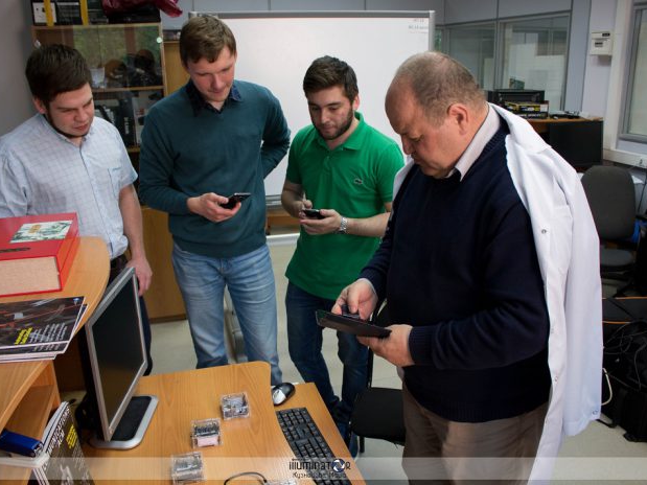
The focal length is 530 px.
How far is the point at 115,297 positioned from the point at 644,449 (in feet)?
7.76

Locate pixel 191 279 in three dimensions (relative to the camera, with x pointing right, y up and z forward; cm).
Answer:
(-49, -14, 197)

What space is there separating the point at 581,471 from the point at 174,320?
2.54m

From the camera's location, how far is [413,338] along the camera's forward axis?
1.22m

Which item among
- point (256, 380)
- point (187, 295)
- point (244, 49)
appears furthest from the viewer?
point (244, 49)

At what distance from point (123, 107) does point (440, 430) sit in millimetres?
3013

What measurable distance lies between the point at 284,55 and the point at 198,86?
1.69 meters

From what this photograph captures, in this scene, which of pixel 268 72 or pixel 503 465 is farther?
pixel 268 72

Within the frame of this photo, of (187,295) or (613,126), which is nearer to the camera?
(187,295)

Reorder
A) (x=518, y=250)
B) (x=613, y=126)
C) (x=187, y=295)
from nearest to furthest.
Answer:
(x=518, y=250)
(x=187, y=295)
(x=613, y=126)

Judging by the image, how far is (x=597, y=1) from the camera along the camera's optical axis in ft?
16.0

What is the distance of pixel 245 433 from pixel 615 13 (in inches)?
198

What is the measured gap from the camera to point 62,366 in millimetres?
1379

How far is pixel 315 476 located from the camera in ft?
4.09

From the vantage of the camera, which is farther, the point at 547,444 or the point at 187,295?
the point at 187,295

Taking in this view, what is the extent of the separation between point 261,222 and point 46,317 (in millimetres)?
1153

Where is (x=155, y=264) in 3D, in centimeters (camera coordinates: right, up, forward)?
(-109, -15, 342)

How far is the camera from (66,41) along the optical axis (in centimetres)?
334

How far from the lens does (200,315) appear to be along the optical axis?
6.57 feet

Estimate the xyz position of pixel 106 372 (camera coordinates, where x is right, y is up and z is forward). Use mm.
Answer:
(-480, -287, 1169)

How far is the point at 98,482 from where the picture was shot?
3.76ft

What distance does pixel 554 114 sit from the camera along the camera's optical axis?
5.03 meters

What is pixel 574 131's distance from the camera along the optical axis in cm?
471
